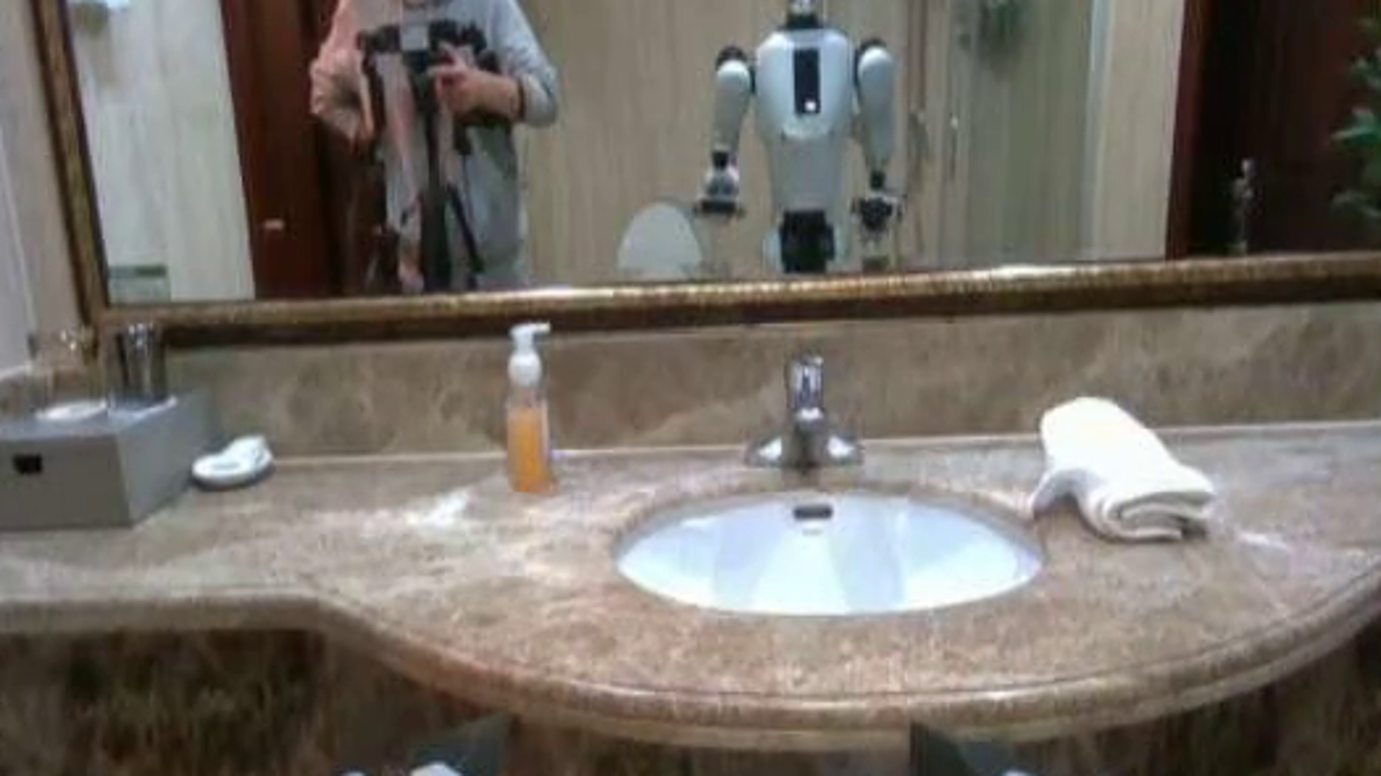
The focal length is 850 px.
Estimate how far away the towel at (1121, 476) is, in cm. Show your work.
True size ≈ 12.9 cm
Endpoints: (1104, 536), (1139, 420)
Size in the image = √((1139 − 1104)² + (536 − 420)²) = 121 px
Distance from the camera = focal length × true size ÷ size in the image = 850 × 12.9 ÷ 121 = 90.6 cm
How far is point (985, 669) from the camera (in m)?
0.663
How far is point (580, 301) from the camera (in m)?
1.132
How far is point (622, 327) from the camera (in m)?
1.148
